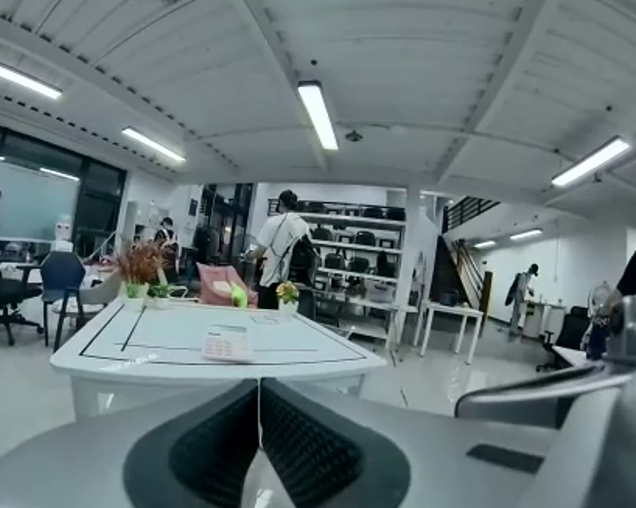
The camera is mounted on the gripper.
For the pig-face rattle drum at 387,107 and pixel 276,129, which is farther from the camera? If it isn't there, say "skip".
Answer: skip
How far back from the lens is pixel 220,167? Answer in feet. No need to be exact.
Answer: ~13 feet
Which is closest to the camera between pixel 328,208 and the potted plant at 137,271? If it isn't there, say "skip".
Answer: the potted plant at 137,271
